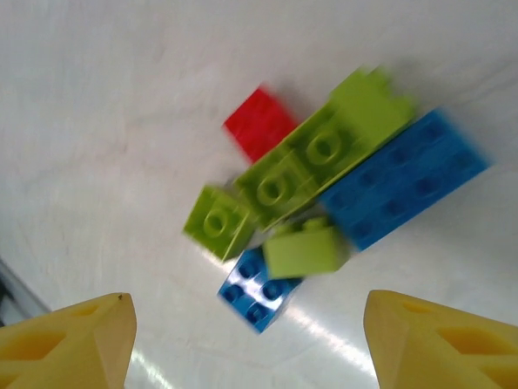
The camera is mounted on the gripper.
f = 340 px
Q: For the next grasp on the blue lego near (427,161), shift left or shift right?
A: right
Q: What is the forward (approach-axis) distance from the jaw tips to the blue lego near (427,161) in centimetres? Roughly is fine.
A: 6
